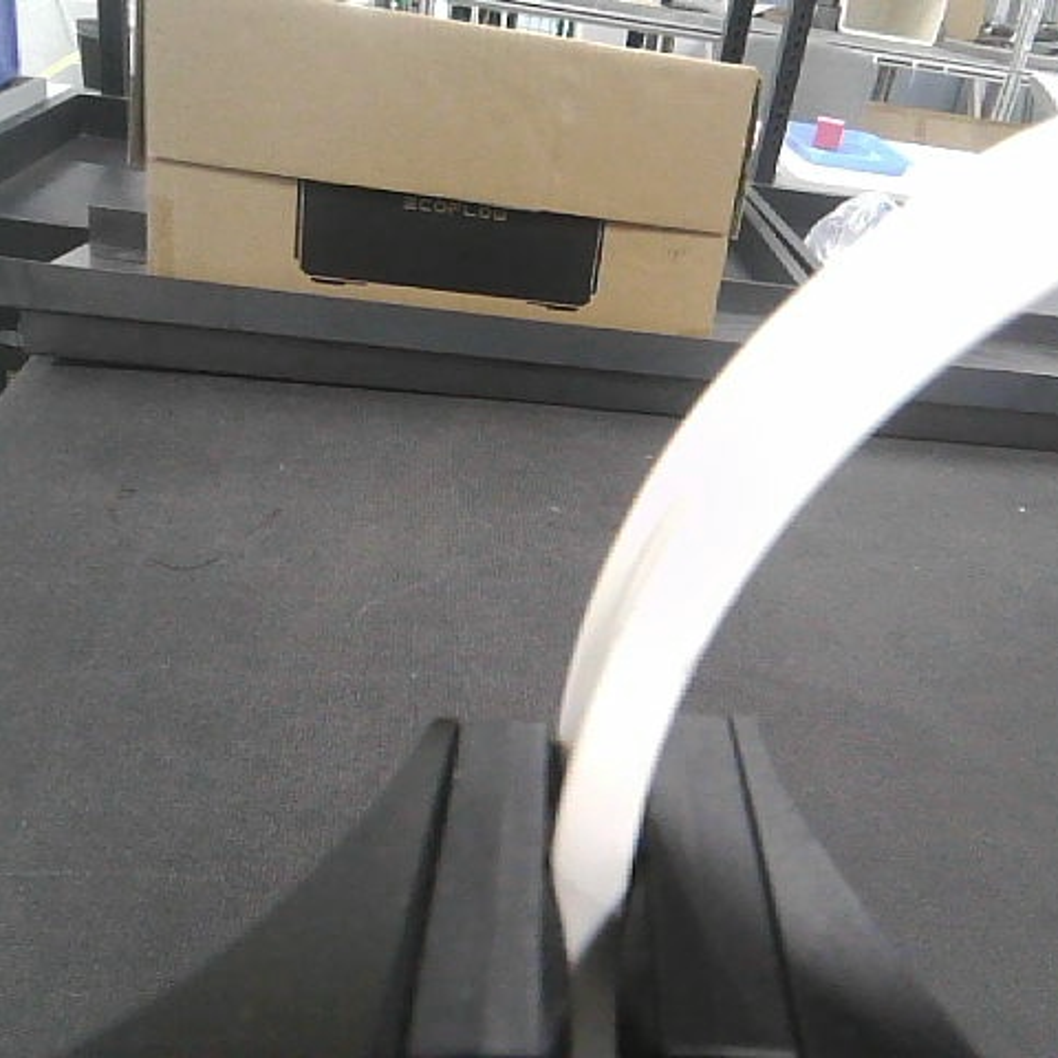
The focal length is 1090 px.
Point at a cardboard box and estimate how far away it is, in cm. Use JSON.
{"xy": [349, 153], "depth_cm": 82.8}
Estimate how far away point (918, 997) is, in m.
0.07
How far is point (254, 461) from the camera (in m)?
0.78
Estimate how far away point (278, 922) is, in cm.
7.8
